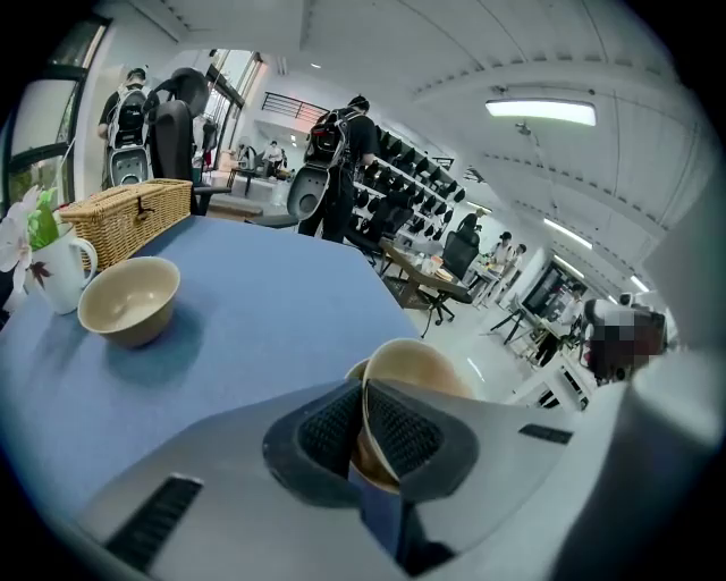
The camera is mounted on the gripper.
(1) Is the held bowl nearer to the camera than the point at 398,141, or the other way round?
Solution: Between the held bowl and the point at 398,141, the nearer to the camera turns out to be the held bowl.
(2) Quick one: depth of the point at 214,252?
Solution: The point at 214,252 lies at roughly 26.2 centimeters from the camera.
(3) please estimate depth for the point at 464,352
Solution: The camera is separated from the point at 464,352 by 176.3 centimeters.
